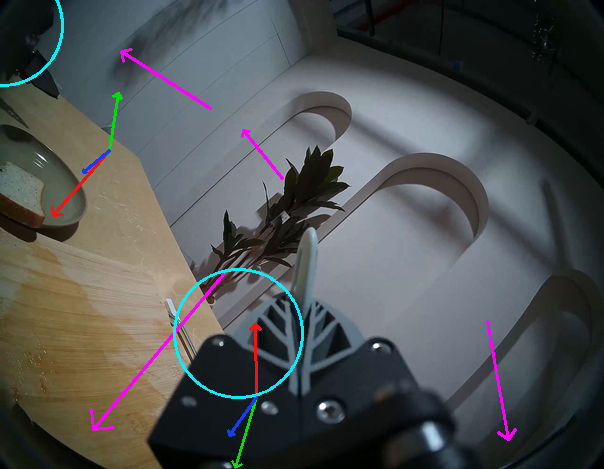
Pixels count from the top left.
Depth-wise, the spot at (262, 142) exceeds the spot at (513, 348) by 1.26 m.
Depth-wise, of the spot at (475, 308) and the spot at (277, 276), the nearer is the spot at (475, 308).
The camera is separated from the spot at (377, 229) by 1.73 m.
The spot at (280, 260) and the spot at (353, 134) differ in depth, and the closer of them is the spot at (280, 260).
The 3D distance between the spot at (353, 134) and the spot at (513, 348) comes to 1.93 m.
